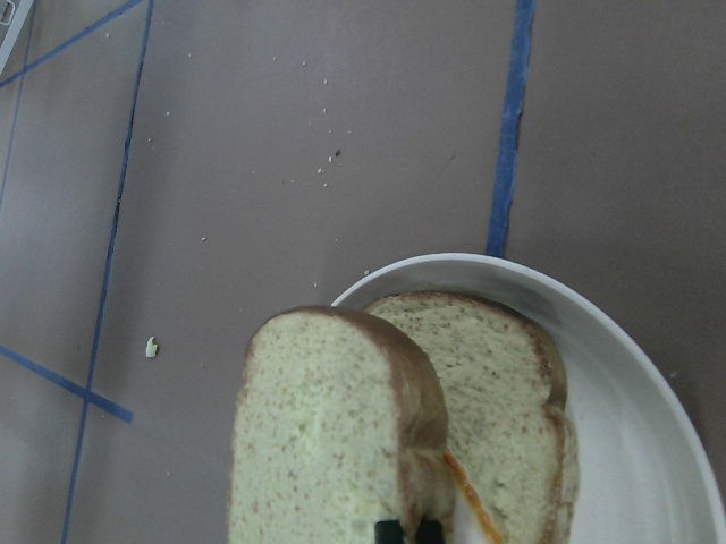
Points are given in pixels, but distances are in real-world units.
**Tell me how far it is between pixel (264, 251) and pixel (270, 398).**
They're about 0.181 meters apart.

**How far is pixel (644, 232) from where the picture was taken?**
It's roughly 0.197 meters from the lens.

**depth of pixel (371, 501)**
Depth: 0.144 meters.

**Could you estimate how far pixel (270, 398) is from the camera?**
It's about 0.176 meters away.

**If I'm looking through this camera, how far away is pixel (123, 178)?**
About 0.502 meters from the camera.

**How much distance separates the camera from pixel (584, 317)?**
Looks like 0.185 meters.

